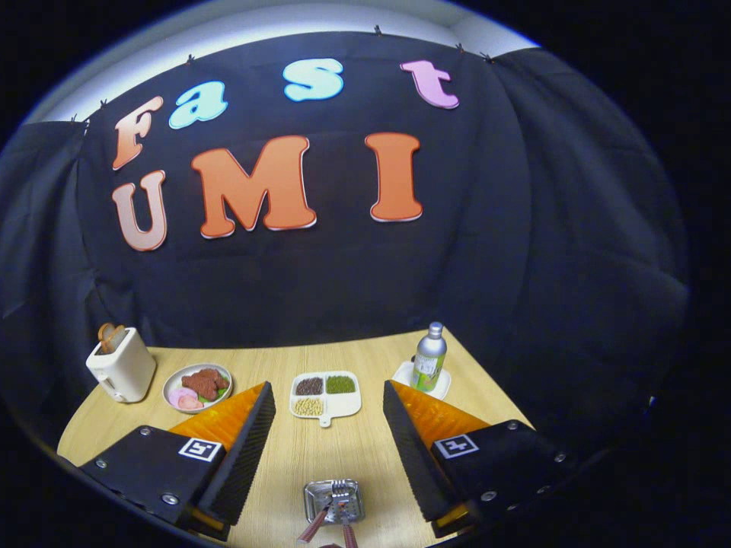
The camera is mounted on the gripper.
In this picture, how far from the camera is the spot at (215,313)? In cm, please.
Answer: I'd estimate 73.1 cm.
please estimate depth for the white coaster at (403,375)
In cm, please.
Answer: About 54.1 cm.
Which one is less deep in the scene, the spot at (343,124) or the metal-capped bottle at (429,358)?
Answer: I'd say the metal-capped bottle at (429,358).
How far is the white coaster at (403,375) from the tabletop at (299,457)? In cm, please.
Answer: That's roughly 31.7 cm.
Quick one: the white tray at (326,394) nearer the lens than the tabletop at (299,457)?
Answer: nope
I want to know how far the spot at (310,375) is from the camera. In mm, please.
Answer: The spot at (310,375) sits about 547 mm away.
